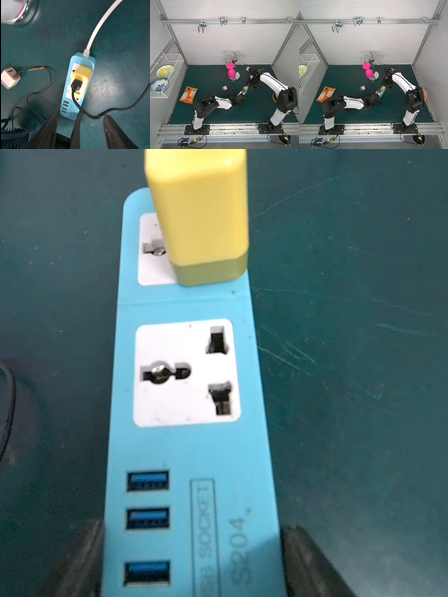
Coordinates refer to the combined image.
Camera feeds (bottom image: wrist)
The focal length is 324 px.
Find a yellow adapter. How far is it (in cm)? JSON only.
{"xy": [196, 209], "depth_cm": 8.3}
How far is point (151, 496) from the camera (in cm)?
8.4
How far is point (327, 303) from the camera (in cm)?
14.1
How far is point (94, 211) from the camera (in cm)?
17.3
